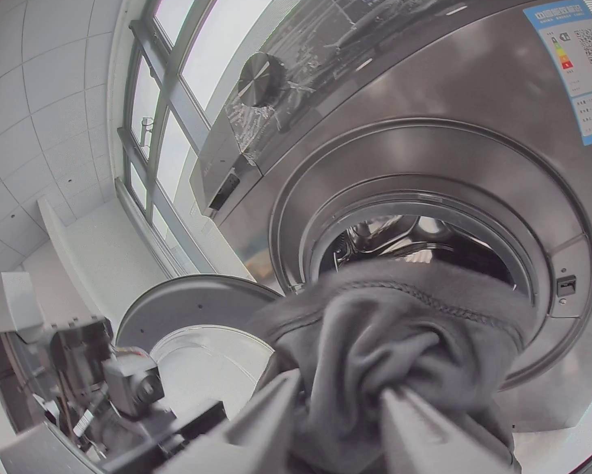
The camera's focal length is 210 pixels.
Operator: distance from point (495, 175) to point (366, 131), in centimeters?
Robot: about 11.7 centimeters
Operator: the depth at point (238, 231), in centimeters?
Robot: about 38.6 centimeters
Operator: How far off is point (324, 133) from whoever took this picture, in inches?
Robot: about 7.8 inches
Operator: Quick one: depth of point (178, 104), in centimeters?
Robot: about 126.4 centimeters
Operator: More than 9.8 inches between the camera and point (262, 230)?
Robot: yes
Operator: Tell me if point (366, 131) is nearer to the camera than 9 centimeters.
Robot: no
